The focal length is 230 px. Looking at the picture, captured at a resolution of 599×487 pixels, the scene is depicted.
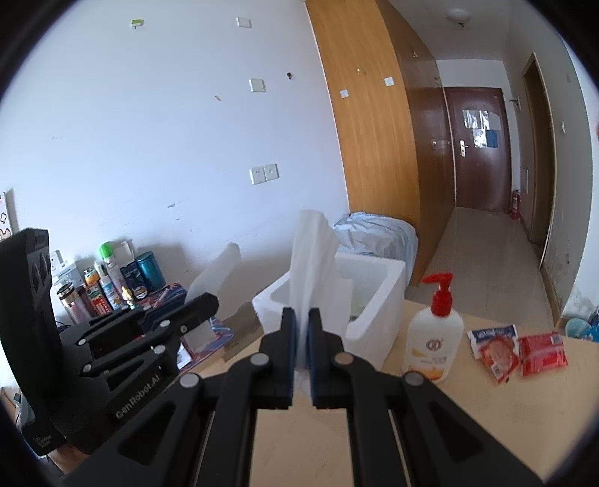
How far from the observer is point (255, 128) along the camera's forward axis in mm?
1054

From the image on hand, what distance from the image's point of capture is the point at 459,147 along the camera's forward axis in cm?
264.5

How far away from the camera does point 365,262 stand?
0.36 metres

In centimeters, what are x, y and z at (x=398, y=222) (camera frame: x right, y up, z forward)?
(67.1, 22.5, 145.8)

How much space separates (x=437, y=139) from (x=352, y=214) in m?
1.24

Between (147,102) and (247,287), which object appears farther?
(247,287)

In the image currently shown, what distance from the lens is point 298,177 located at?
1.34 m

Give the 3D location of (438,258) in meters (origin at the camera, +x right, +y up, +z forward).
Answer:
(1.331, -0.032, 1.930)

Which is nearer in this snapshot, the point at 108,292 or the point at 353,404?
the point at 353,404

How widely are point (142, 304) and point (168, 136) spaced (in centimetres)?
68.6

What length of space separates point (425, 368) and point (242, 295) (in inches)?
41.10

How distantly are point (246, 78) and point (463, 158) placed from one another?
3.38m

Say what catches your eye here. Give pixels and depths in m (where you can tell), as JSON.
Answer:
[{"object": "foam box", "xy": [374, 296], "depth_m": 0.275}, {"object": "light wooden table", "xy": [487, 412]}, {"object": "tiled corridor", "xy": [483, 247], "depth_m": 1.888}]

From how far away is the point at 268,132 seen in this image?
1.12m

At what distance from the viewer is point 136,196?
0.72m

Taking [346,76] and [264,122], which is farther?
[346,76]

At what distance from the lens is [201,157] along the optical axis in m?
0.89

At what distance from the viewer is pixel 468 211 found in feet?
9.36
